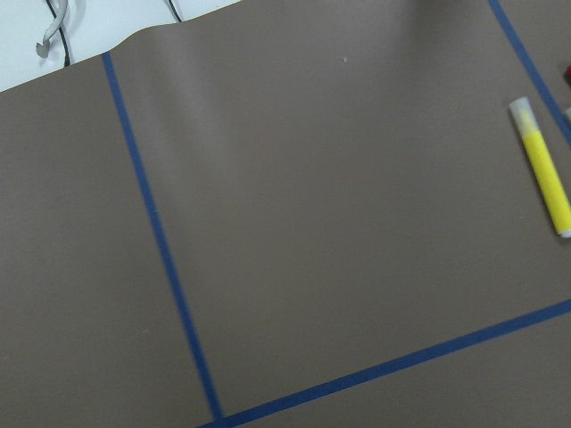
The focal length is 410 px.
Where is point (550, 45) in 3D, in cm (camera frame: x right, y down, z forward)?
(25.9, -16.6, 40.1)

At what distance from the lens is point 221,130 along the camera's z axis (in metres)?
0.423

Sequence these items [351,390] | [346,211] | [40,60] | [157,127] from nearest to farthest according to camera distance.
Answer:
[351,390] → [346,211] → [157,127] → [40,60]

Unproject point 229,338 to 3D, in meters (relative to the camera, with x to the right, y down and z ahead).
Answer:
(-0.051, 0.113, 0.381)

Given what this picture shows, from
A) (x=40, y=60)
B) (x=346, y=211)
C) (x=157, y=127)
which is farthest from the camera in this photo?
(x=40, y=60)

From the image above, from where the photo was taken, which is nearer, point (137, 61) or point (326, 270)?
point (326, 270)

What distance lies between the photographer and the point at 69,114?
446 mm

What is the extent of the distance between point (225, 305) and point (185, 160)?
151 millimetres

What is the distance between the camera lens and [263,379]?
0.371 metres

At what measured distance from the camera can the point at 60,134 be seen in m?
0.443

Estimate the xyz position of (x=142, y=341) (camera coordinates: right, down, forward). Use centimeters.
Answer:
(-13.5, 11.8, 38.9)

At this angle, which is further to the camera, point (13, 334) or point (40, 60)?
point (40, 60)

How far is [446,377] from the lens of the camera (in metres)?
0.354

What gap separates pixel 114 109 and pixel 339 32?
250 millimetres

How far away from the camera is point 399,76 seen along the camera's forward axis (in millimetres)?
413

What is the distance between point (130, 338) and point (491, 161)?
0.376 metres

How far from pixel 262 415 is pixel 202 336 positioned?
0.088 meters

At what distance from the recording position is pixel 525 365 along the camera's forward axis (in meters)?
0.349

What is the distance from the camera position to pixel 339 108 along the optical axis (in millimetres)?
413

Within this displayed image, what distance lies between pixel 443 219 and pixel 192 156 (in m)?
0.252

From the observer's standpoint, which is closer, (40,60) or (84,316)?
(84,316)

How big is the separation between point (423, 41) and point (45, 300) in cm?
45.6

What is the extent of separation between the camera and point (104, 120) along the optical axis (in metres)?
0.440
